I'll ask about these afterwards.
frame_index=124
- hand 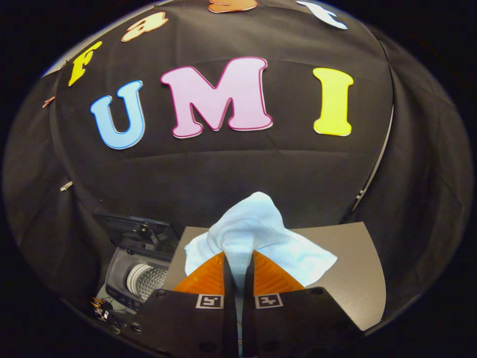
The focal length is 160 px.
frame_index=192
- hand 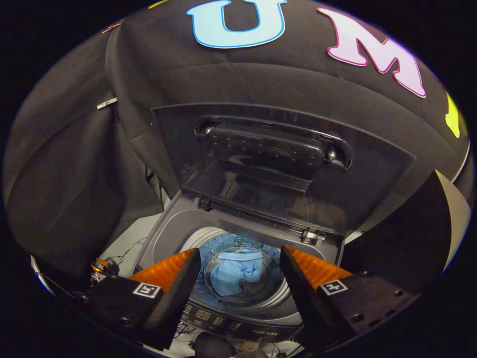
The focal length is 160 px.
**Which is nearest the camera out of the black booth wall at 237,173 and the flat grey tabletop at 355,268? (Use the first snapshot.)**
the flat grey tabletop

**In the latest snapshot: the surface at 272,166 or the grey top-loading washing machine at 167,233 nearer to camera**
the surface at 272,166

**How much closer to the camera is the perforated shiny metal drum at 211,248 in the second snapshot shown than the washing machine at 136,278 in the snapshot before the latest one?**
9.2 centimetres

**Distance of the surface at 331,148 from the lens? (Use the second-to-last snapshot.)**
53.0 centimetres

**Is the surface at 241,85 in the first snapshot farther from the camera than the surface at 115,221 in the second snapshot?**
no

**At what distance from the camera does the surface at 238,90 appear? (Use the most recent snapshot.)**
43.5 centimetres

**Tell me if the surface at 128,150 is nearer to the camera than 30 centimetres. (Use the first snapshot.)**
no

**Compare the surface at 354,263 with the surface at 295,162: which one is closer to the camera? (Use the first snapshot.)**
the surface at 354,263

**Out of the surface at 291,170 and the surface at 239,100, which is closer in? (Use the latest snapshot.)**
the surface at 291,170

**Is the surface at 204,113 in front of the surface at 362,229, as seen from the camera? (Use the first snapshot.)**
no

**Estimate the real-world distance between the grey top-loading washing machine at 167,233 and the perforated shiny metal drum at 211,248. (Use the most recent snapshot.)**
11.1 centimetres

